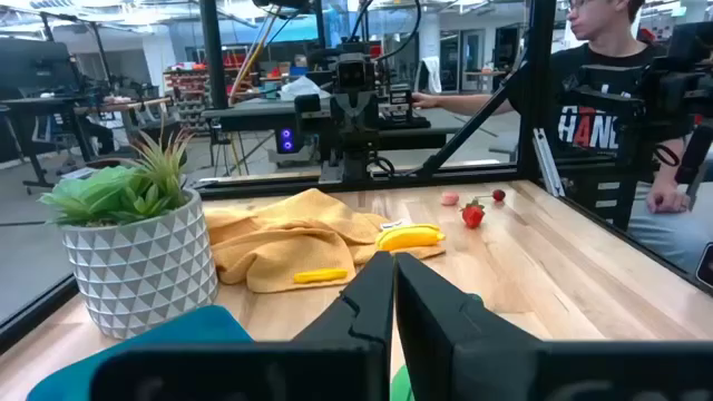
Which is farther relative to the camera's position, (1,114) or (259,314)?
(1,114)

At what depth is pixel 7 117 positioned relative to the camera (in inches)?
133.96

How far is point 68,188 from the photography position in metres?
0.337

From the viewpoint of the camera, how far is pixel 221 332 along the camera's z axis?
0.290 metres

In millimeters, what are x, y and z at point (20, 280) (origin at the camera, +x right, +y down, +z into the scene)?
(-1717, 385, 1807)

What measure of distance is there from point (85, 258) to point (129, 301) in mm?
57

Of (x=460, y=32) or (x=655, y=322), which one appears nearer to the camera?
(x=655, y=322)

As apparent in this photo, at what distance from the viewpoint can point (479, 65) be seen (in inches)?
160.59

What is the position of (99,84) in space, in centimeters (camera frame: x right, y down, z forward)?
(-276.6, -127.7, 379.4)

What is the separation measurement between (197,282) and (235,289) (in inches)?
1.99

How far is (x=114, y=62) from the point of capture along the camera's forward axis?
4030 millimetres

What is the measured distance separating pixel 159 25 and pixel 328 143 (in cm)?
429.5

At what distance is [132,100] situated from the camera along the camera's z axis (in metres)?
3.811

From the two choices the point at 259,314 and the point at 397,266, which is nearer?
the point at 397,266

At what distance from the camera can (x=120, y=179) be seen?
0.342 meters

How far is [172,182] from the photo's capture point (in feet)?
1.205

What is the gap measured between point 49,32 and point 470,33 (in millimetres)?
4533

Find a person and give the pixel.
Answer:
(609, 60)
